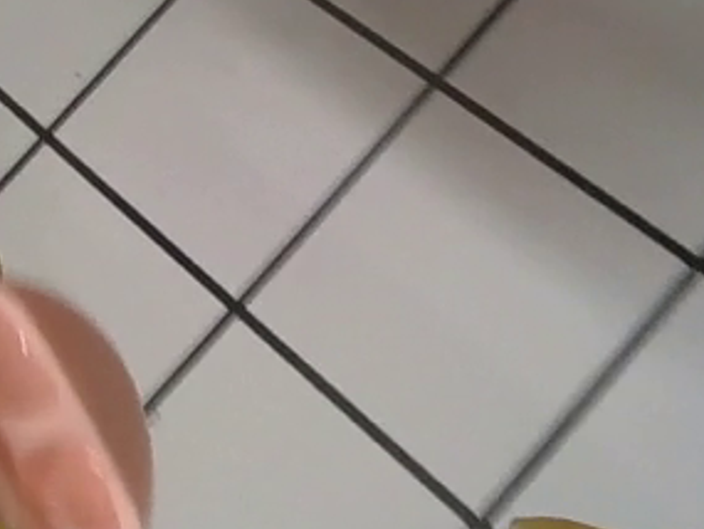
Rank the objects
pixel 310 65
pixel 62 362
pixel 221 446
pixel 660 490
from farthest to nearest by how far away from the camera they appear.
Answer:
pixel 310 65 > pixel 221 446 > pixel 660 490 > pixel 62 362

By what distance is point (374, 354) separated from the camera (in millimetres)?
307

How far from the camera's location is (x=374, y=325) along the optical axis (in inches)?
12.18

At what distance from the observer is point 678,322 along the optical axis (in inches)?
11.68

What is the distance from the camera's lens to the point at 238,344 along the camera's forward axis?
1.031 feet

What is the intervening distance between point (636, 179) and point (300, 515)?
0.475 ft

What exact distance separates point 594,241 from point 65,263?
0.174 metres

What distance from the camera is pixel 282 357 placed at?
0.311m

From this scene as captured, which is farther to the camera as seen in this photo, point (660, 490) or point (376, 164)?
point (376, 164)

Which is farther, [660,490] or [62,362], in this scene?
[660,490]

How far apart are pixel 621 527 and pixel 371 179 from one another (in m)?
0.127

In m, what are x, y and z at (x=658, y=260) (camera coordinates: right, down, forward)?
(0.090, -0.002, 0.302)

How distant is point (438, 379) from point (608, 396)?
0.049 m

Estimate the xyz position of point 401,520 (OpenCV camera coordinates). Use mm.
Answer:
(14, 75, 293)

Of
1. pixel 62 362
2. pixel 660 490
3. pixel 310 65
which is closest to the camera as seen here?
pixel 62 362

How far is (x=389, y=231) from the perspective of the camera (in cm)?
31.7

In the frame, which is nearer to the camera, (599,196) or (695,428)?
(695,428)

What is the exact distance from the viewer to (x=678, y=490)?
0.285 meters

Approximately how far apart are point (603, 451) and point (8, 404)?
20.1 centimetres

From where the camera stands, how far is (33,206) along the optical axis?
33.9 centimetres

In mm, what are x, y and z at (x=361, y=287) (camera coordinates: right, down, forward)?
(2, 7, 313)

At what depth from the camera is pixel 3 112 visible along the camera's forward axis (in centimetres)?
35.1
